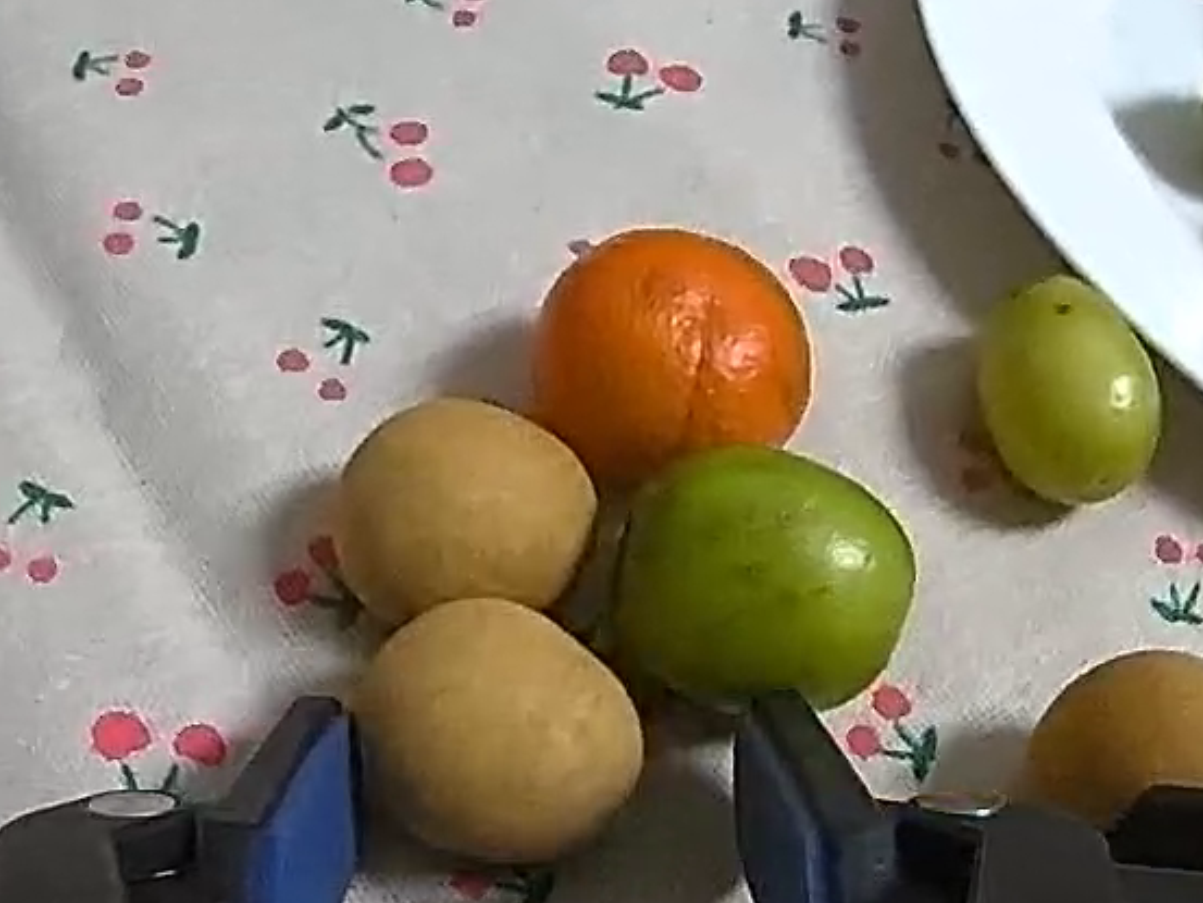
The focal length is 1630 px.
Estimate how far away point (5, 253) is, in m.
0.212
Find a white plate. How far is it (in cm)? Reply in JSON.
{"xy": [1071, 3], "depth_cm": 26.7}
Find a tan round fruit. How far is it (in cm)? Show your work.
Location: (503, 740)
Edge pixels: (381, 649), (604, 827)
Size in pixels = √((604 − 381)² + (827 − 649)²) = 285 px
Real size ≈ 2.8 cm
Depth = focal length × real size / size in pixels = 1630 × 2.8 / 285 = 16.0 cm
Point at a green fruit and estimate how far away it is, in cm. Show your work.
Location: (1071, 386)
Edge pixels: (1012, 296), (1123, 491)
Size in pixels = √((1123 − 1012)² + (491 − 296)²) = 224 px
Real size ≈ 2.9 cm
Depth = focal length × real size / size in pixels = 1630 × 2.9 / 224 = 21.1 cm
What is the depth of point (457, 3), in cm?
25.5
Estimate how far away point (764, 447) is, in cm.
17.7
